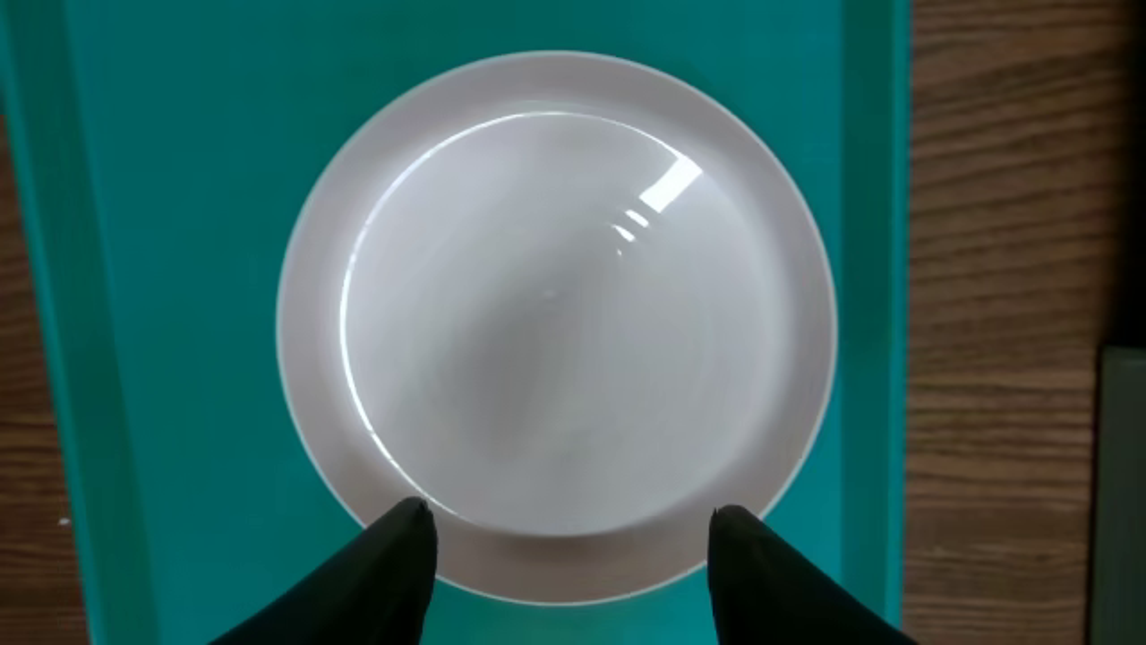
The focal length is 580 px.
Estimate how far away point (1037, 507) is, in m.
0.219
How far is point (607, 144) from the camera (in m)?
0.205
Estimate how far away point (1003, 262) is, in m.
0.210
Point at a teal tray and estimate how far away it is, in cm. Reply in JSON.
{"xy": [185, 104], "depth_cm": 21.0}
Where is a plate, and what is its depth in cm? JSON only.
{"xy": [559, 296], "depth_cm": 21.0}
